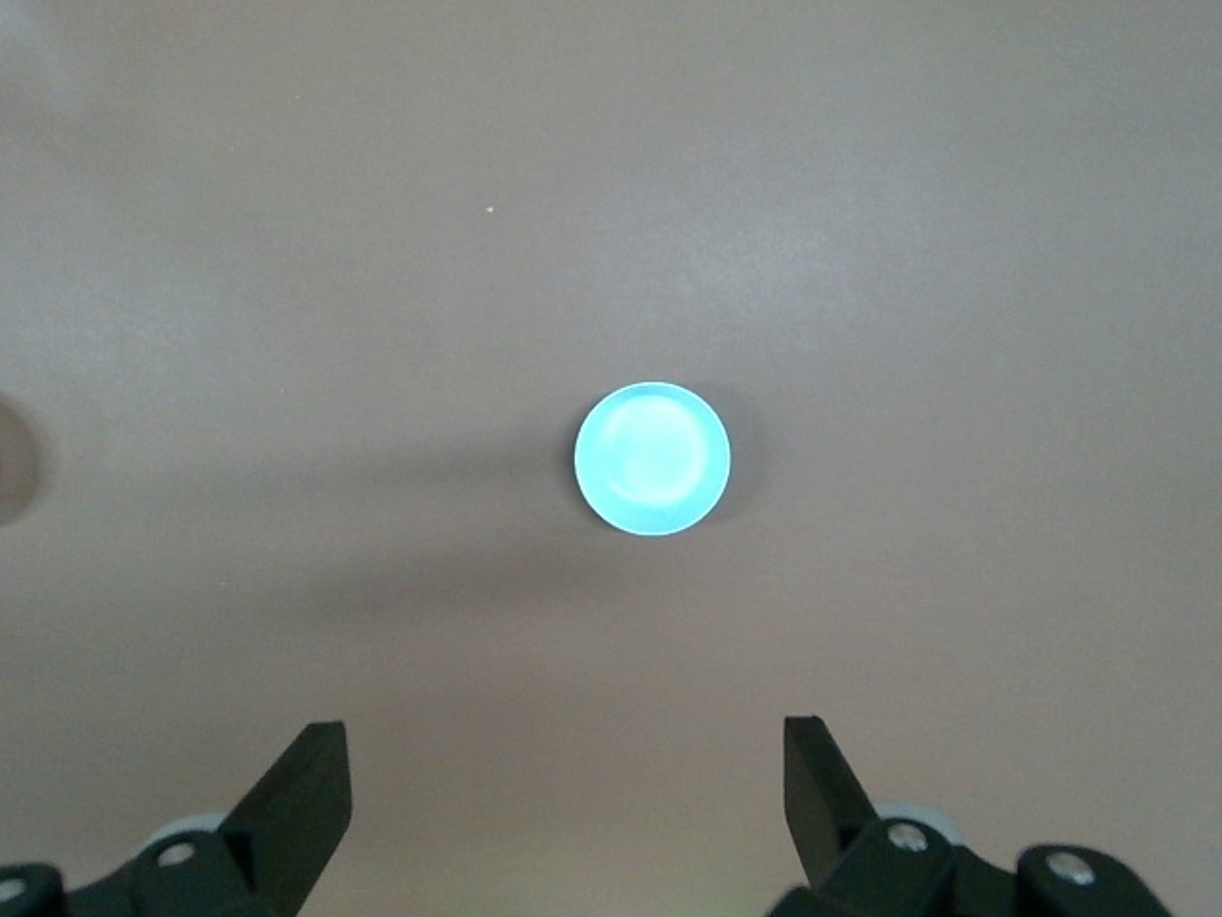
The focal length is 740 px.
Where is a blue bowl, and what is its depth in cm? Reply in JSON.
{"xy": [652, 461], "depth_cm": 61.2}
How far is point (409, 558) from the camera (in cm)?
63.6
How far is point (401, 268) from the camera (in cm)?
59.6
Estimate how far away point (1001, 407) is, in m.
0.598
